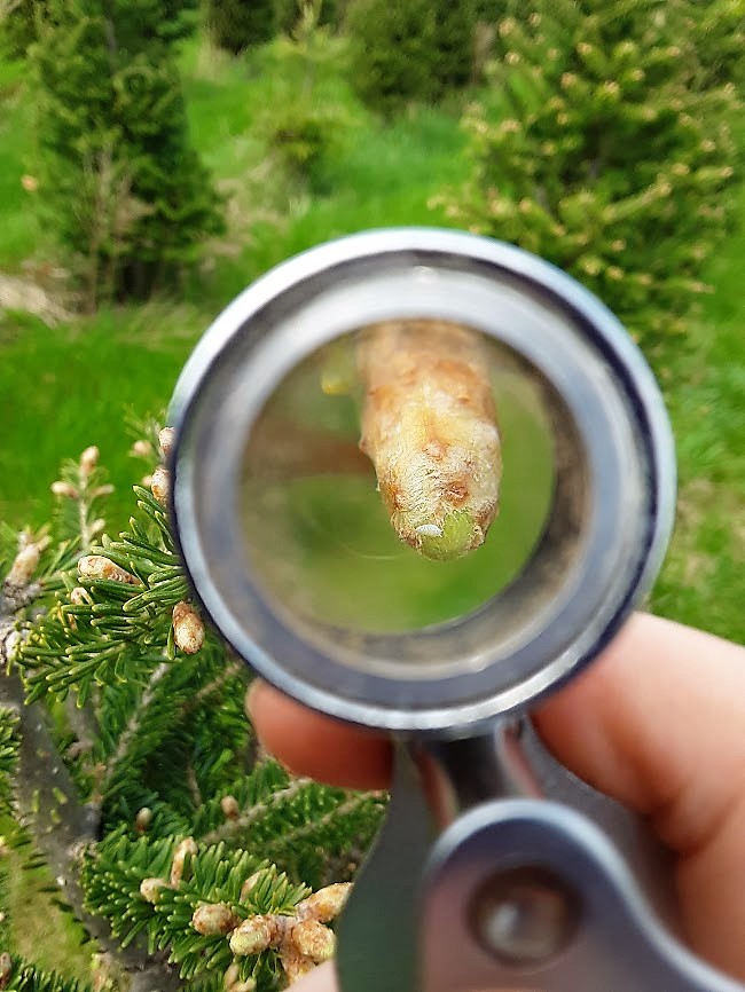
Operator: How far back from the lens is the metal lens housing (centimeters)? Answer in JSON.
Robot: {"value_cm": 7.1}
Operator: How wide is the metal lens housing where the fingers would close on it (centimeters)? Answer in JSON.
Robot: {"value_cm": 2.6}
